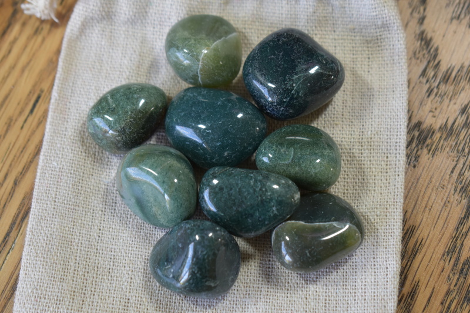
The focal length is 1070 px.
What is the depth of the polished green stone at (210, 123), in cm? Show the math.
Edge pixels: (164, 128), (267, 129)
Physical span: about 2.9 cm
Span in pixels = sqrt((267 - 164)^2 + (129 - 128)^2) = 103 px
Depth = focal length * physical span / span in pixels = 1070 * 2.9 / 103 = 30.1 cm
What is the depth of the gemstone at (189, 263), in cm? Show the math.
Edge pixels: (149, 260), (241, 260)
Physical span: about 2.5 cm
Span in pixels = 241 - 149 = 92 px
Depth = focal length * physical span / span in pixels = 1070 * 2.5 / 92 = 29.1 cm
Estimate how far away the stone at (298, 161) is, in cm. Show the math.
Edge pixels: (254, 157), (341, 157)
Physical span: about 2.4 cm
Span in pixels = 341 - 254 = 87 px
Depth = focal length * physical span / span in pixels = 1070 * 2.4 / 87 = 29.5 cm
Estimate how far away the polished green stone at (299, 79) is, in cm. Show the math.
Edge pixels: (255, 46), (323, 105)
Physical span: about 2.6 cm
Span in pixels = sqrt((323 - 255)^2 + (105 - 46)^2) = 90 px
Depth = focal length * physical span / span in pixels = 1070 * 2.6 / 90 = 30.9 cm
